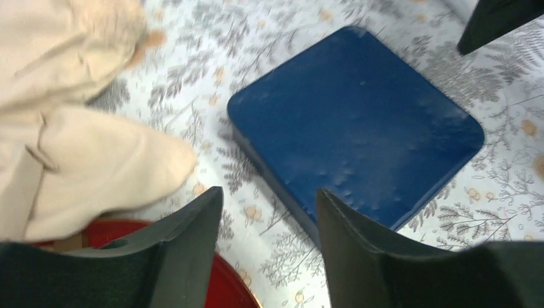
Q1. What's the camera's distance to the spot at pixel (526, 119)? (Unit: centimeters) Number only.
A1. 35.2

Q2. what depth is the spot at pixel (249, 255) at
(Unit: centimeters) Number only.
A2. 26.9

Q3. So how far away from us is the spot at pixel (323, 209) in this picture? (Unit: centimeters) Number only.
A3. 14.3

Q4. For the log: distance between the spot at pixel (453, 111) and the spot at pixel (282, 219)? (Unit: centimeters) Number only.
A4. 19.9

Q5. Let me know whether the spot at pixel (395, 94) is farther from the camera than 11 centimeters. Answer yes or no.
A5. yes

